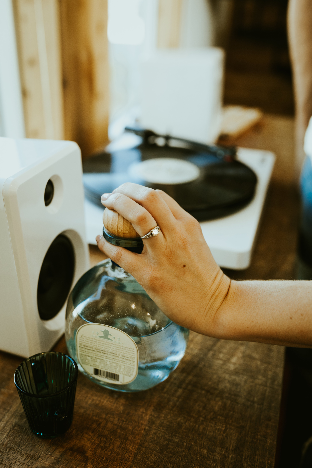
How long is the vinyl record located at (175, 174) please? Report lengths in centimeters. Format: JSON
Answer: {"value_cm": 31.5}
How long is the glass bottle located at (121, 327) please? Report lengths in centimeters. Format: JSON
Answer: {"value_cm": 20.0}
How long is the dark glass tumbler located at (47, 391) please? Report lengths in centimeters. Format: JSON
Answer: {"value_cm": 9.0}
Do you think the vinyl record located at (175, 174) or the glass bottle located at (121, 327) is closer to the camera? Format: JSON
Answer: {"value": "glass bottle"}
Distance of the dark glass tumbler located at (47, 391) from the lens? Report lengths in centimeters. Format: JSON
Answer: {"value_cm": 59.3}
